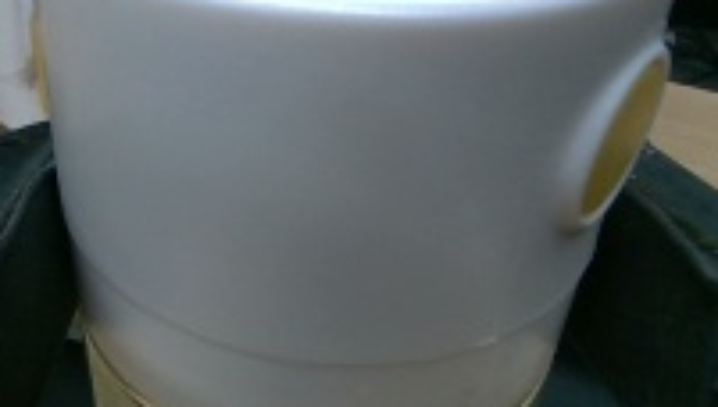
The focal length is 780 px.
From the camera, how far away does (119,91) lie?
0.051 metres

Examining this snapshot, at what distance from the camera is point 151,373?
0.224 ft

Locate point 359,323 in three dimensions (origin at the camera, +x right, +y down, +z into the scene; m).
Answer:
(0.000, 0.009, 0.060)

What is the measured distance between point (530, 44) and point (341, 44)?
12 mm

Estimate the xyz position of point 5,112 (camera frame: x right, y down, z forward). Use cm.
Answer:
(-8.4, -2.1, 17.4)

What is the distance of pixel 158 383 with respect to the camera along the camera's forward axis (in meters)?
0.069

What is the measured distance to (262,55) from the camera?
46 mm

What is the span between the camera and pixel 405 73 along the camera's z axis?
47 mm

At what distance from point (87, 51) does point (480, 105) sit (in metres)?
0.027

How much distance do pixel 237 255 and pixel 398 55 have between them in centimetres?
1.9

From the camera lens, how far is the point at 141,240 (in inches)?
2.32

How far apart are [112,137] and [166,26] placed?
12 mm

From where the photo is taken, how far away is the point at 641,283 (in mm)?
80

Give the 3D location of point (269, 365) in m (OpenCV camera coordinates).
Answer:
(-0.007, 0.013, 0.062)

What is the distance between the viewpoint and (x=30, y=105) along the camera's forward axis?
0.552 ft

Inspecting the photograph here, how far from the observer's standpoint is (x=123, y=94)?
0.168ft
